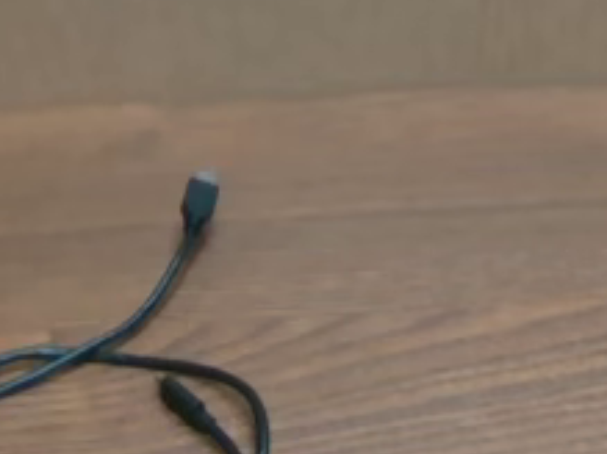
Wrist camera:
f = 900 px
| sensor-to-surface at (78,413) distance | 35 cm |
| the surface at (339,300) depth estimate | 42 cm |
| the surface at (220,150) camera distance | 55 cm |
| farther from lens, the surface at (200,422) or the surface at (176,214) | the surface at (176,214) |
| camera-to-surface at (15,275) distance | 44 cm |
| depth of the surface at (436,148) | 55 cm |
